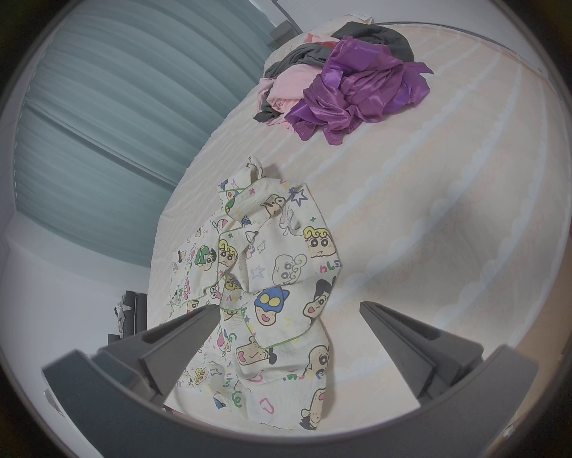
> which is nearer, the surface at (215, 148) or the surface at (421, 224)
surface at (421, 224)
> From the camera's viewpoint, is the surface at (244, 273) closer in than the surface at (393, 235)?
No
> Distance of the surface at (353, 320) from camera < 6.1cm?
No
